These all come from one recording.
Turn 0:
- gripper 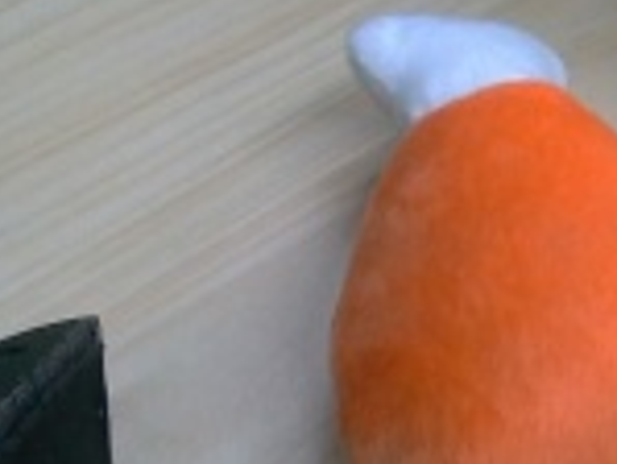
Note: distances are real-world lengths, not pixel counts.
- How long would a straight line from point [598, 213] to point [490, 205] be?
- 0.018 metres
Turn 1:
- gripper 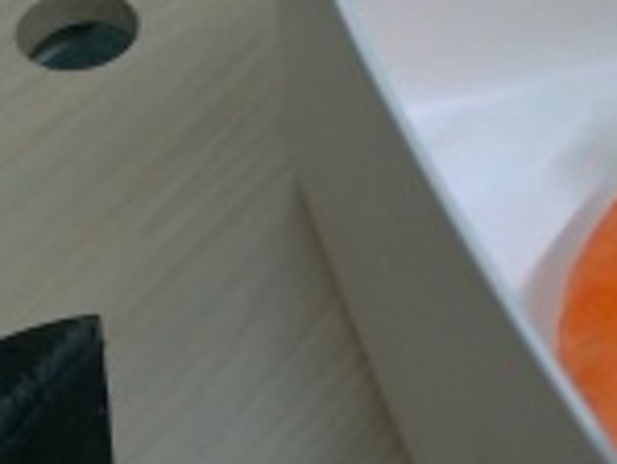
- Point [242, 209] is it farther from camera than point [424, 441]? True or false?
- true
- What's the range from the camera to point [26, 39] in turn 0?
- 0.241 metres
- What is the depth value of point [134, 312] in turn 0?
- 0.195 metres
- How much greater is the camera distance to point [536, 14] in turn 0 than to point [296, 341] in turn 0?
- 0.065 metres
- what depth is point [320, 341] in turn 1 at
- 0.295 metres
